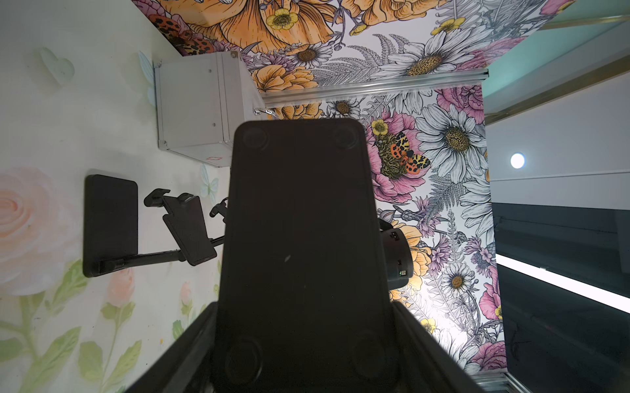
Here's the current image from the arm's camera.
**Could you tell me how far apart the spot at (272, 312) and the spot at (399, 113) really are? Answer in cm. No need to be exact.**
roughly 89 centimetres

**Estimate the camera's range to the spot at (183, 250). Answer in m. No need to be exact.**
roughly 0.25 metres

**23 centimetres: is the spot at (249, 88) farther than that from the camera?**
yep

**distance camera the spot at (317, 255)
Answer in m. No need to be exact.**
roughly 0.09 metres

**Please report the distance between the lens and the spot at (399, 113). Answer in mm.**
roughly 831 millimetres

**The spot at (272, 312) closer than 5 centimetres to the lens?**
nope

